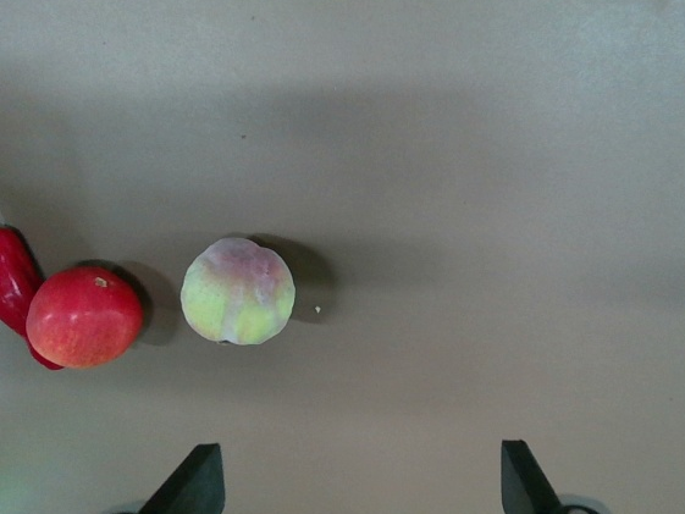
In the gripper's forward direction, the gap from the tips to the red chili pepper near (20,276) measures 23.1 centimeters.
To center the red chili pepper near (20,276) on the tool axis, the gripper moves 29.6 centimeters to the left and 3.5 centimeters up.
